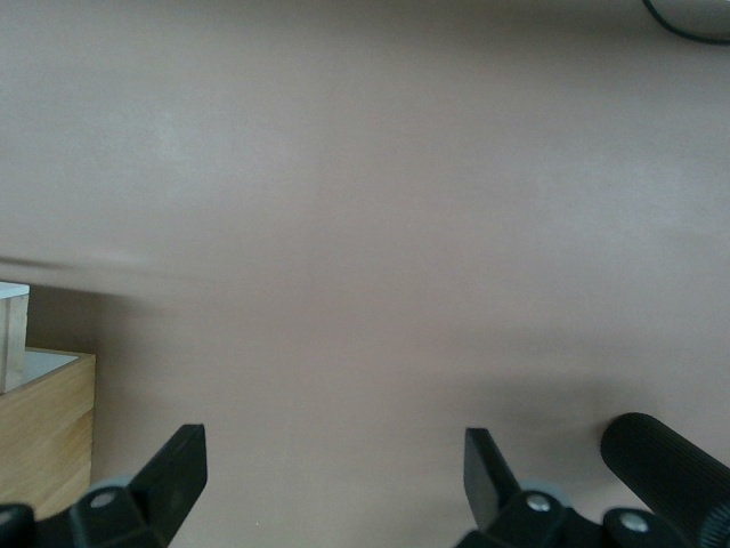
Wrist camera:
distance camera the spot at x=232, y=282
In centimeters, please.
56.6 cm
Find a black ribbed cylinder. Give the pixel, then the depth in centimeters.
x=672, y=468, 48.4 cm
